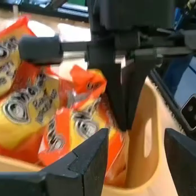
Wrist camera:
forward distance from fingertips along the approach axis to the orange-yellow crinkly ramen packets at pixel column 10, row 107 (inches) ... 1.2
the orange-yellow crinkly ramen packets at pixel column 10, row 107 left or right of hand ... left
